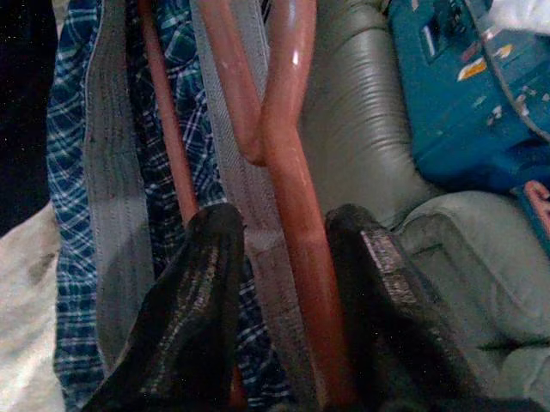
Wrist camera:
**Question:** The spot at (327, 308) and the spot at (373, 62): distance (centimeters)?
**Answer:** 82.3

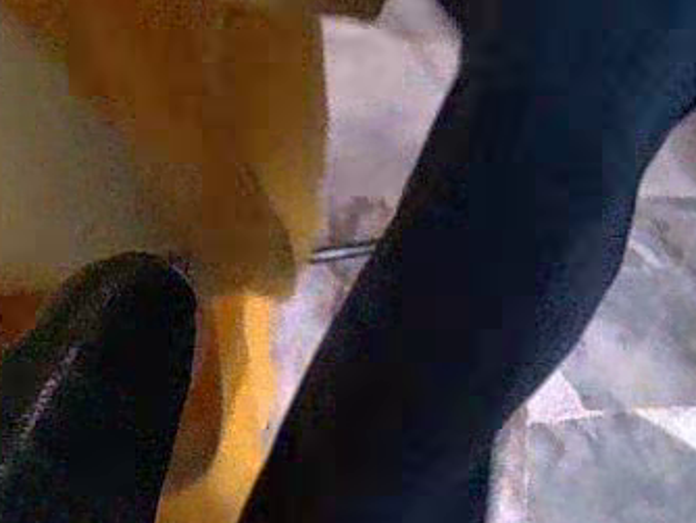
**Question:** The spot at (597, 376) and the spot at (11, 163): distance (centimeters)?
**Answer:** 87.1

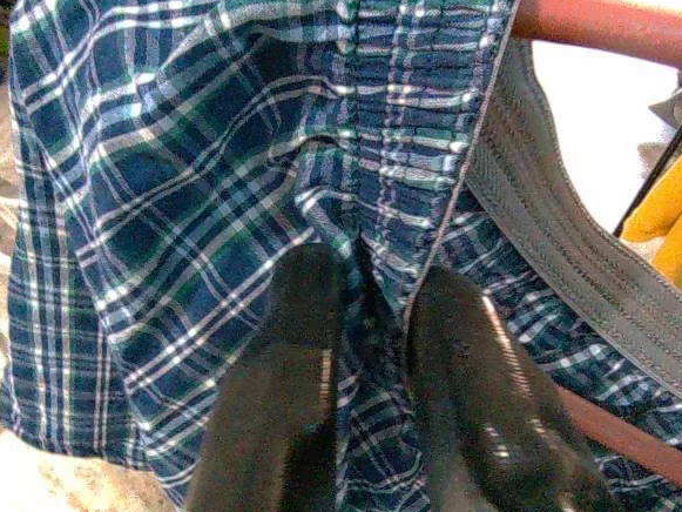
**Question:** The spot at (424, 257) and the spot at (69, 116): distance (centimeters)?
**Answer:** 8.7

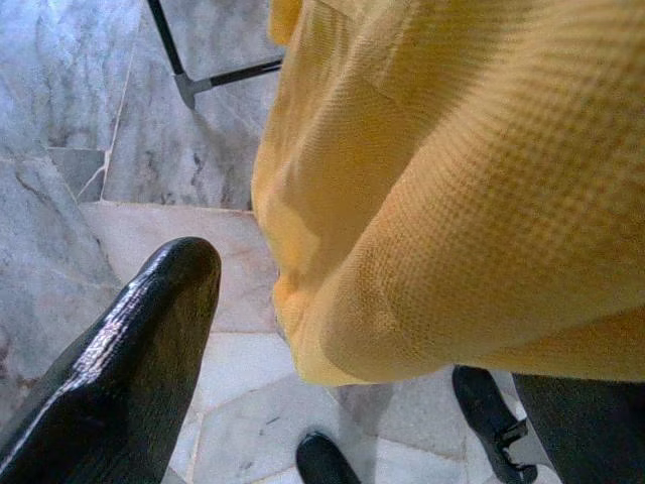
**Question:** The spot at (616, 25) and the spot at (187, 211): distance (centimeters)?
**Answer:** 71.1

